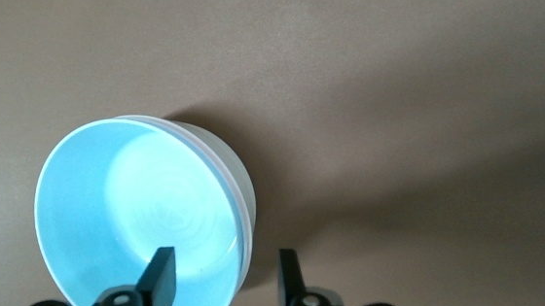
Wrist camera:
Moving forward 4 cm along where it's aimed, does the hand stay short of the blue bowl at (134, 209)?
Yes.
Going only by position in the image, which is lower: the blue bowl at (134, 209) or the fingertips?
The fingertips.
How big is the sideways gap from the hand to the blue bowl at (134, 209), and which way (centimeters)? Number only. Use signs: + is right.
-6.4
